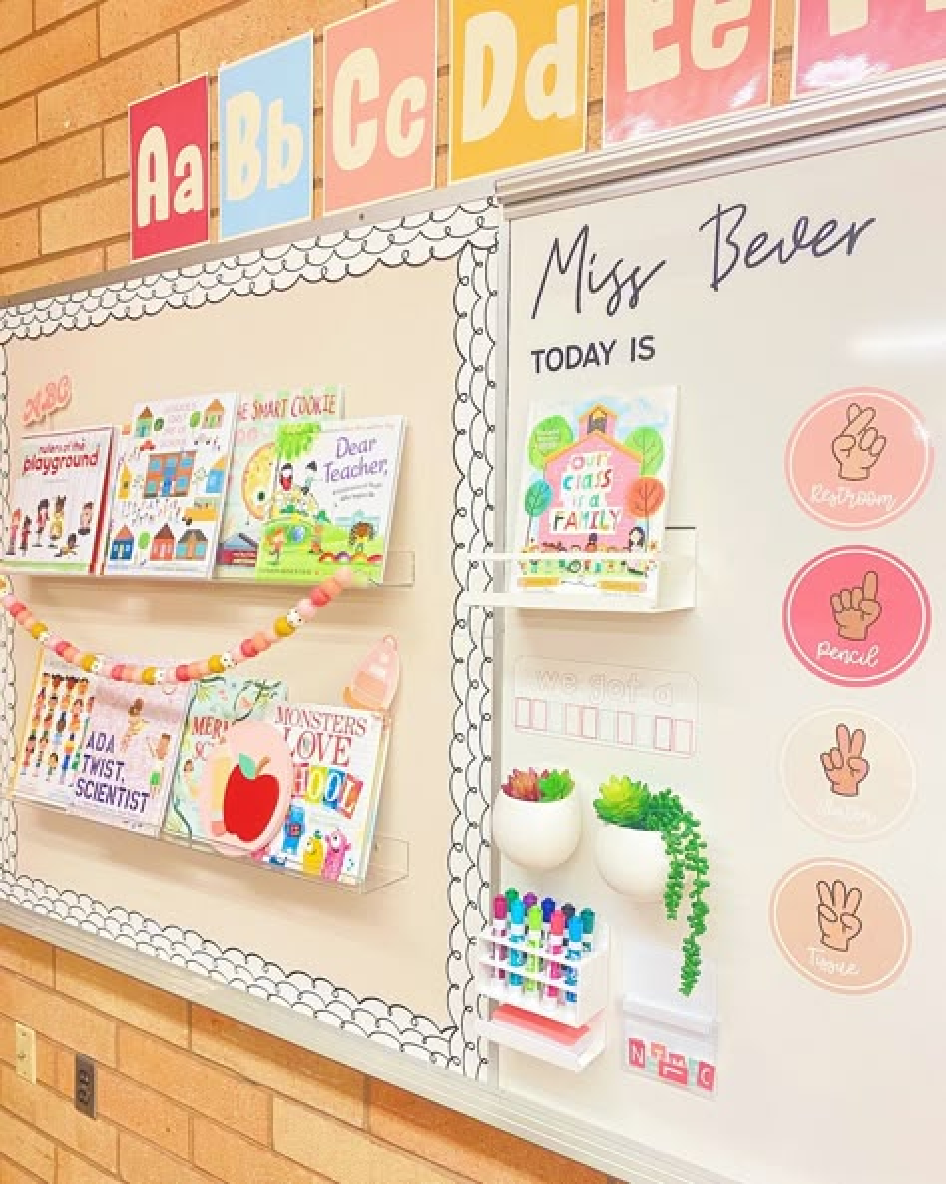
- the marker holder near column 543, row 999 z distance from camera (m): 1.80
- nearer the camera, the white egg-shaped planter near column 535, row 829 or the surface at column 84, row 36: white egg-shaped planter near column 535, row 829
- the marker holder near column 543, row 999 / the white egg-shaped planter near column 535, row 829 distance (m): 0.23
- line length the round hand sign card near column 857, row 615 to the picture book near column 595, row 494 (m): 0.37
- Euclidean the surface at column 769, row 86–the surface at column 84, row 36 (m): 1.35
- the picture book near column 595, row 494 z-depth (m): 1.77
